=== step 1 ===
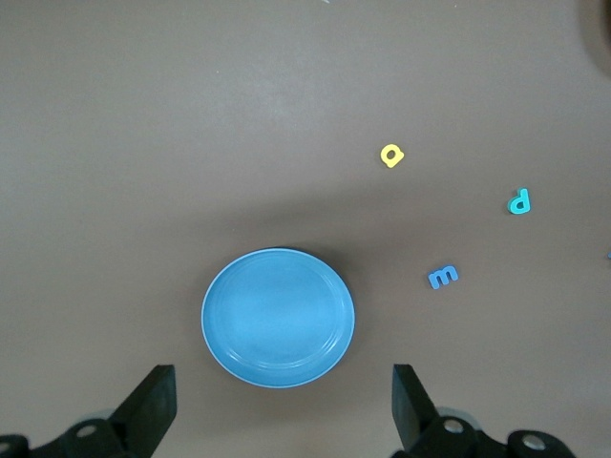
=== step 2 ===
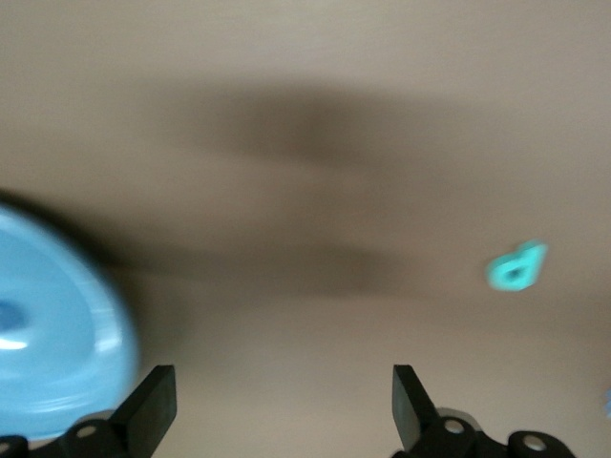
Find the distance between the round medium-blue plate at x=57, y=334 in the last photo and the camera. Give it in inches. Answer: Maybe 10.0 inches.
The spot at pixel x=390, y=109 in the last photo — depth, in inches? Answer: Looks like 7.7 inches.
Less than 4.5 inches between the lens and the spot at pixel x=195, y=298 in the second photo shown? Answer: no
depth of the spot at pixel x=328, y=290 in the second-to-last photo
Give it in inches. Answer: Somewhere near 19.2 inches.
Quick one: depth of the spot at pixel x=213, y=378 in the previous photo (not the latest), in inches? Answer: Its depth is about 20.6 inches.
